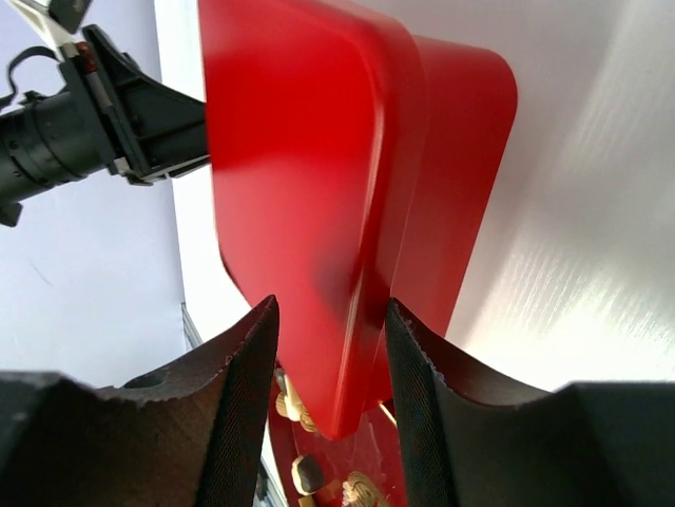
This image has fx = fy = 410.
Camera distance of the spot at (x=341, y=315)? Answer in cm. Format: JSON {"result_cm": 14.6}
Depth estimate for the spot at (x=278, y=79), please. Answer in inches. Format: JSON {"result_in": 6.0}
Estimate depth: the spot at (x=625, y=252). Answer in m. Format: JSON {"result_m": 0.138}
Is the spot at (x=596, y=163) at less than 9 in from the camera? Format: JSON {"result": true}
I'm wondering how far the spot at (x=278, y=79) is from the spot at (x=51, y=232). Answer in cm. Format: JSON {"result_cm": 66.5}
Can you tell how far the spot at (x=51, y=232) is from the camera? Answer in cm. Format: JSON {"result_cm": 65.2}
